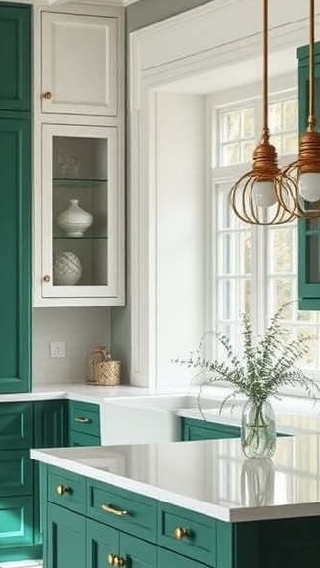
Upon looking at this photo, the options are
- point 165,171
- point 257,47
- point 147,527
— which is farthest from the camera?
point 165,171

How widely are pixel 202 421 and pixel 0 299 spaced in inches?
58.5

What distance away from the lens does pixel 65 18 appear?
6824mm

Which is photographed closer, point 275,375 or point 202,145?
point 275,375

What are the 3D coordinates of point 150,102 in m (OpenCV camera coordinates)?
(-0.05, -0.93, 6.74)

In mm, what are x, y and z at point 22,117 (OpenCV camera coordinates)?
(-705, -849, 6694)

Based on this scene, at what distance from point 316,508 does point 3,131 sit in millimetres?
3748

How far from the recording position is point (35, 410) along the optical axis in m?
6.64

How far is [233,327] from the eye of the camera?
21.8 ft

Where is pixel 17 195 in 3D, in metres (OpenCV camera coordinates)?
(-0.73, -0.45, 6.65)

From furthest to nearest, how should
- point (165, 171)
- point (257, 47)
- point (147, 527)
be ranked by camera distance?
1. point (165, 171)
2. point (257, 47)
3. point (147, 527)

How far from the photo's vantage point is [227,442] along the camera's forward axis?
4.48m

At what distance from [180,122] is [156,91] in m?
0.21

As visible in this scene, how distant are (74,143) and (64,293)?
808 millimetres

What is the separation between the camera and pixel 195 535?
3566mm

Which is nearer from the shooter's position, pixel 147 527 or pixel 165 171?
pixel 147 527

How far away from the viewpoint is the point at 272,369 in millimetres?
4004

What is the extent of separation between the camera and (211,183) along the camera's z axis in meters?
6.81

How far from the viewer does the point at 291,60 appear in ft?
18.9

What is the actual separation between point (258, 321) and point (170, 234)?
74 cm

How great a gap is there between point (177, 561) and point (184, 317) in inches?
126

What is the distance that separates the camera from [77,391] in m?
6.55

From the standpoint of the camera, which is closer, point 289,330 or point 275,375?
point 275,375
